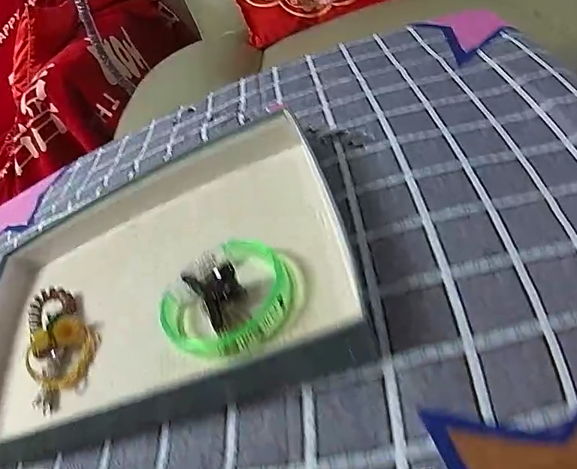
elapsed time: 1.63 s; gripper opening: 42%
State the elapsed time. The elapsed time is 1.63 s.
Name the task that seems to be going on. Sorting small accessories in a box
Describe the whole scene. A shallow open box with a pale interior sits on a grey cloth with a white grid pattern. Inside it are a bright green band with a dark clip-like object and a small cluster of brown and yellow bands. Behind it are a pale green seat and red fabric with white lettering.
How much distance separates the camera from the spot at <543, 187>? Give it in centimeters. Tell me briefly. Roughly 24.1 cm from the viewpoint.
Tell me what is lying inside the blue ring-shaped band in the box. The ring-shaped band is bright green, not blue, and a dark object that looks like a hair clip is lying in it.
